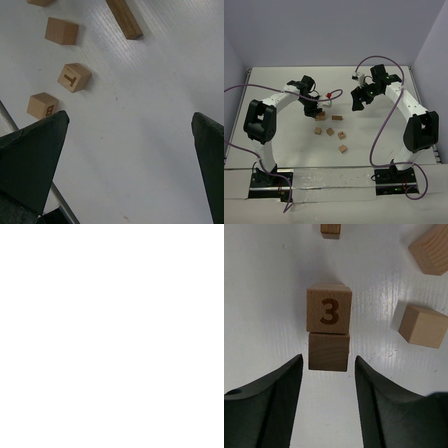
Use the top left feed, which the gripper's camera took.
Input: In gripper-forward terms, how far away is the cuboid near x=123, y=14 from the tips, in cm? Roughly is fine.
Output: Approximately 15 centimetres.
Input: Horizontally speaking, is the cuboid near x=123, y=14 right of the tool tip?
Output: No.
